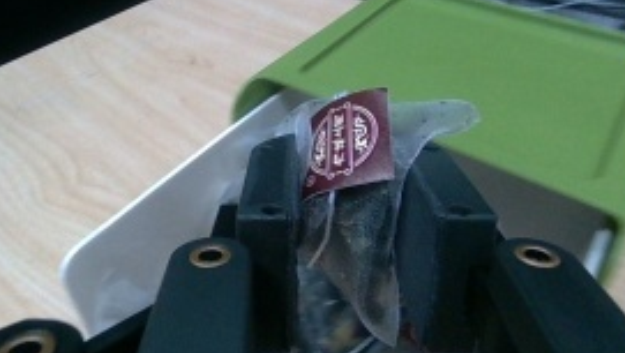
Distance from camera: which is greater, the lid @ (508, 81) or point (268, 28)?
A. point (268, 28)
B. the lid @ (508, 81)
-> A. point (268, 28)
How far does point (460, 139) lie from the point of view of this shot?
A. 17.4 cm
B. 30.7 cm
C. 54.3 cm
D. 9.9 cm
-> A. 17.4 cm
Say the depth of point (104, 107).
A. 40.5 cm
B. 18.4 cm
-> A. 40.5 cm
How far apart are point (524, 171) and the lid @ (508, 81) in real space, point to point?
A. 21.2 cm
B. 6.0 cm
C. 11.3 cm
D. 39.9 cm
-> B. 6.0 cm
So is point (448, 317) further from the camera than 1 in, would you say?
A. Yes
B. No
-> A. Yes
